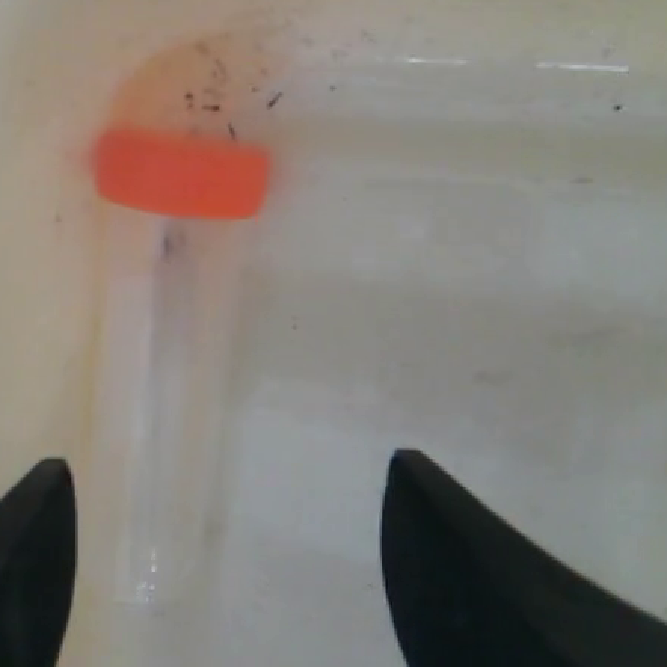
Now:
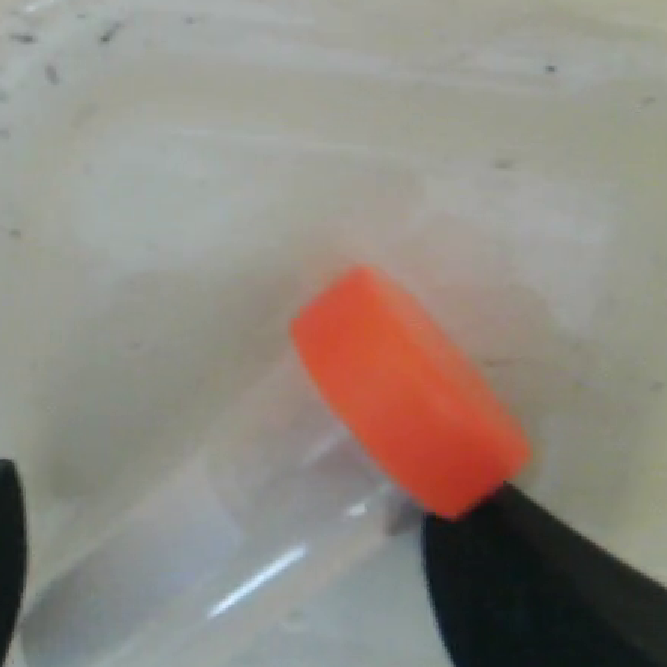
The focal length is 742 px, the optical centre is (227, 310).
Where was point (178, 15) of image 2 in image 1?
[338, 105]
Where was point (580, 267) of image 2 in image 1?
[651, 273]
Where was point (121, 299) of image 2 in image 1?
[295, 305]
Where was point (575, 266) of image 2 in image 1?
[647, 272]
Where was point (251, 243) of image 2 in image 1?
[391, 262]
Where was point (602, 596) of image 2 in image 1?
on the gripper
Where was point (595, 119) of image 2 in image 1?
[654, 162]
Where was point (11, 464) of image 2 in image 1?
on the gripper
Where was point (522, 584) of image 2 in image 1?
on the gripper
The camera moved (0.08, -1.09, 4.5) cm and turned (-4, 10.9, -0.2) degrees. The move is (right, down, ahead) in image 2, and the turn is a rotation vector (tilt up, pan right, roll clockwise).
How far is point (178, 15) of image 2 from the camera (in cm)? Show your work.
Match in image 1: (338, 105)
Lens distortion: small
With the camera's turn undone = (338, 105) rotated by (4, -10.9, 0.2) degrees = (198, 51)
Parallax in y = 51 - 15 = 36 px
Pixels from centre = 51 - 310 = -259 px
Depth = (focal length · move down - pixels from centre · move ahead) / parallax = (742 · (-1.09) - (-259) · 4.5) / 36 = (-808.78 - (-1165.5)) / 36 = 356.72 / 36 = 9.9 cm
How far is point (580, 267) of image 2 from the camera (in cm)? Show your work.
Match in image 1: (651, 273)
Lens distortion: small
With the camera's turn undone = (651, 273) rotated by (4, -10.9, 0.2) degrees = (482, 227)
Parallax in x = 482 - 580 = -98 px
Pixels from centre = 482 - 227 = 255 px
Depth = (focal length · move right - pixels from centre · move ahead) / parallax = (742 · 0.08 - 255 · 4.5) / (-98) = (59.36 - 1147.5) / (-98) = -1088.14 / (-98) = 11.1 cm
